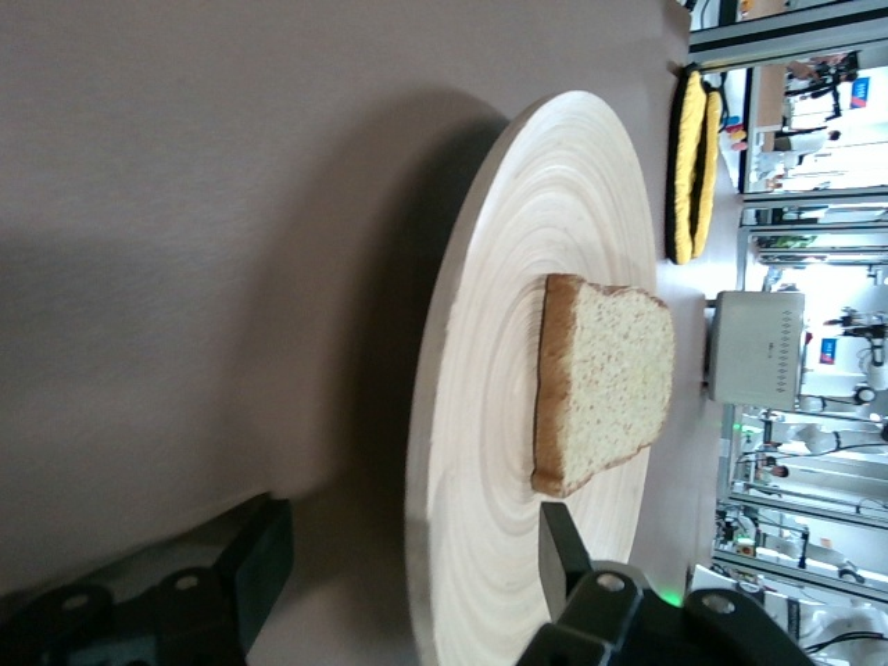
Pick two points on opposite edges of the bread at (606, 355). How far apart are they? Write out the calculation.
True span ≈ 10.7 cm
Edges: (599, 471), (611, 288)
Apparent span = sqrt((611 - 599)^2 + (471 - 288)^2) = 183 px
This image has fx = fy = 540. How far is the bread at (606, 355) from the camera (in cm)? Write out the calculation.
Distance from the camera = focal length * true span / apparent span = 540 * 10.7 / 183 = 31.6 cm
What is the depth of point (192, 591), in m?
0.11
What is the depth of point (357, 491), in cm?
18.5
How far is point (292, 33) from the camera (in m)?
0.15
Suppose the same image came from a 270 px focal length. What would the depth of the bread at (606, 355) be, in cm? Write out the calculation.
Distance from the camera = focal length * true span / apparent span = 270 * 10.7 / 183 = 15.8 cm
